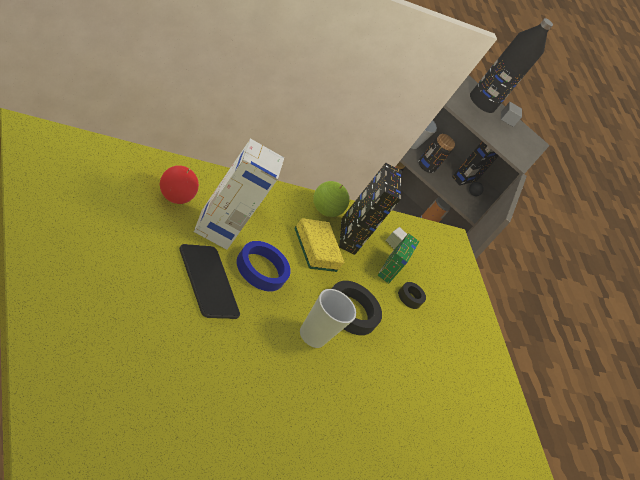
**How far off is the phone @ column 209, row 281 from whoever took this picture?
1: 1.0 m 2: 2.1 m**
2: 2.1 m

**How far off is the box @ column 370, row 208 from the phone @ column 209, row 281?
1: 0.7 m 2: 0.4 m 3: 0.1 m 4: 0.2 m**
2: 0.4 m

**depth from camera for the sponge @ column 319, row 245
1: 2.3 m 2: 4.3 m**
1: 2.3 m

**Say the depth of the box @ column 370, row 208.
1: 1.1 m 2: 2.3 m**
2: 2.3 m

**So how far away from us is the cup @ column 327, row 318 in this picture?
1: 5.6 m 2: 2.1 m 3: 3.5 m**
2: 2.1 m

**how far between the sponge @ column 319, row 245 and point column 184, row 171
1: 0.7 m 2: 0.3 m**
2: 0.3 m

